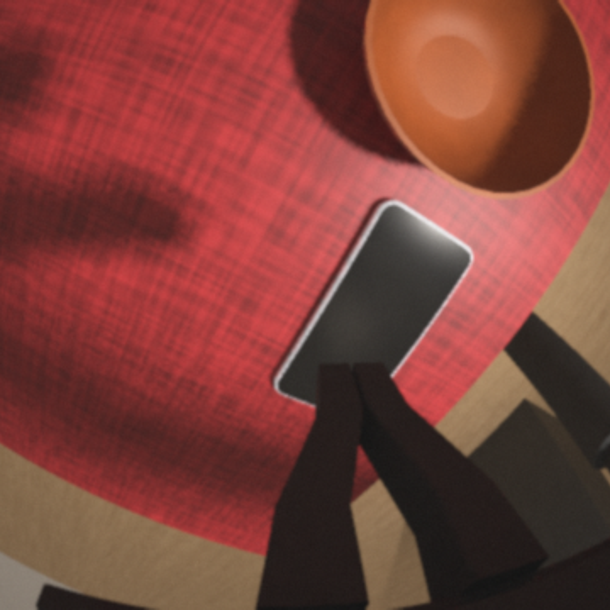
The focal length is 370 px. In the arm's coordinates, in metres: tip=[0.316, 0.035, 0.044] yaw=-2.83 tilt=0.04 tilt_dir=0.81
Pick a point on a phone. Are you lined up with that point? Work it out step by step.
Phone: pixel (378, 299)
Going straight down, the gripper lands at: (316, 253)
Offset right in the picture: about 0.043 m
Offset up in the picture: about -0.027 m
Picture right, in the arm's axes = (cos(yaw), sin(yaw)) = (cos(-2.83), sin(-2.83)) = (-0.952, -0.307)
Picture up, in the arm's axes = (-sin(yaw), cos(yaw)) = (0.307, -0.952)
Move = offset right * picture right + offset up * picture up = 0.043 * (-0.952, -0.307) + (-0.027) * (0.307, -0.952) = (-0.049, 0.013) m
New position = tip + move = (0.316, 0.035) + (-0.049, 0.013) = (0.267, 0.048) m
Length of the move = sqrt((-0.049)^2 + 0.013^2) = 0.051 m
Lined up (within 0.02 m)? 0.051 >= 0.02, so no
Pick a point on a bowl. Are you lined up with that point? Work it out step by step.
Bowl: pixel (482, 88)
Going straight down, the gripper lands at: (316, 253)
Offset right in the picture: about 0.103 m
Offset up in the picture: about 0.115 m
Picture right, in the arm's axes = (cos(yaw), sin(yaw)) = (cos(-2.83), sin(-2.83)) = (-0.952, -0.307)
Picture up, in the arm's axes = (-sin(yaw), cos(yaw)) = (0.307, -0.952)
Move = offset right * picture right + offset up * picture up = 0.103 * (-0.952, -0.307) + 0.115 * (0.307, -0.952) = (-0.063, -0.141) m
New position = tip + move = (0.316, 0.035) + (-0.063, -0.141) = (0.253, -0.106) m
Length of the move = sqrt((-0.063)^2 + (-0.141)^2) = 0.154 m
Lined up (within 0.02 m)? 0.154 >= 0.02, so no
